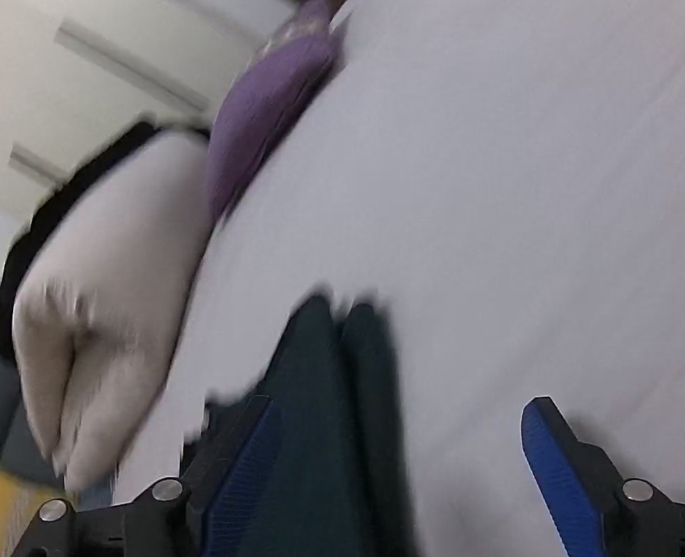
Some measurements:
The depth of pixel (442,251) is 8 in.
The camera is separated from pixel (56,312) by 23 in.
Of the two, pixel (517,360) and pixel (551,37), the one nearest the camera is pixel (517,360).
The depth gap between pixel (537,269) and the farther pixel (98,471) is 28 in.
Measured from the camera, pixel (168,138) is 43 in away.
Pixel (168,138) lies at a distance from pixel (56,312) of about 26 in.
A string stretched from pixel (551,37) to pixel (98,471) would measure 45 in.
